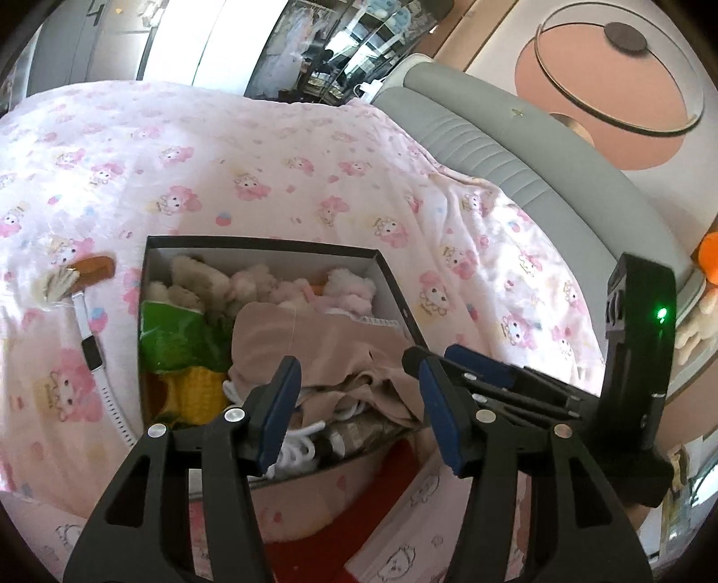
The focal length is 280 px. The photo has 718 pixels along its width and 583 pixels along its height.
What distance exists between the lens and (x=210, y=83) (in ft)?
4.004

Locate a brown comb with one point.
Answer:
[89,269]

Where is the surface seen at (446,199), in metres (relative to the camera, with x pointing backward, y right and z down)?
(-0.633, 0.220, -0.232)

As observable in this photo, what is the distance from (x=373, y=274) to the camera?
389 millimetres

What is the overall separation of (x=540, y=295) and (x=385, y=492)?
475mm

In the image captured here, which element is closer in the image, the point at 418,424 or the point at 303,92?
the point at 418,424

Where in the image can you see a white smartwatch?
(96, 358)

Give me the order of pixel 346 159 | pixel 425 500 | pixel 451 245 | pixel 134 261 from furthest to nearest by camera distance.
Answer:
pixel 346 159, pixel 451 245, pixel 134 261, pixel 425 500

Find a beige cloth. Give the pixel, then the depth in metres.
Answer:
(314, 345), 0.216 metres

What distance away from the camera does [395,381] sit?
0.855 ft

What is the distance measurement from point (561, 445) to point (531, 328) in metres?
0.458

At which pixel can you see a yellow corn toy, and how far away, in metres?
(197, 390), 0.181 metres

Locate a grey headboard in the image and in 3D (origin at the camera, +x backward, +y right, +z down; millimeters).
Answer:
[516,157], at (-704, 511, -436)

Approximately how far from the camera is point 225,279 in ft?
0.840

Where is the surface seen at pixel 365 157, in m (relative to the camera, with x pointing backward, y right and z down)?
(-0.688, 0.022, -0.368)

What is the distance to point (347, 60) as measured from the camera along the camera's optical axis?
1454mm

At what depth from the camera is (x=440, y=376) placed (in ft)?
0.332

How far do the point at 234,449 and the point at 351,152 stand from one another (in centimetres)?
76.7

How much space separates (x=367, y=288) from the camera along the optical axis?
14.22 inches

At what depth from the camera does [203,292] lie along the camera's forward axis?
0.782 feet

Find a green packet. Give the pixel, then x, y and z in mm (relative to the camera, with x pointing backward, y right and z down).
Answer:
(175, 337), at (-182, -144, 35)

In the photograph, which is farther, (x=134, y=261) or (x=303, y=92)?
(x=303, y=92)

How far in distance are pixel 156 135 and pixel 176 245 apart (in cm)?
50.2
